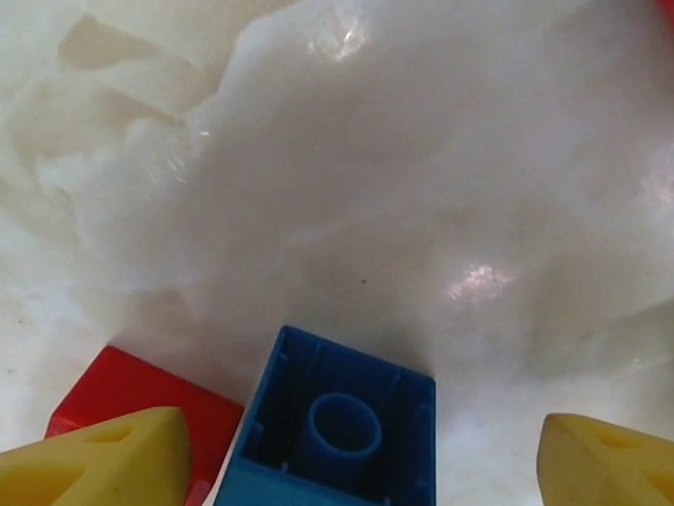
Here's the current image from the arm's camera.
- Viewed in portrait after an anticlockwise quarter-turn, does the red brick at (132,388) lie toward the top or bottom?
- bottom
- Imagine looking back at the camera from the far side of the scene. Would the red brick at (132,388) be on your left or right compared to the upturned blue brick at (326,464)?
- right
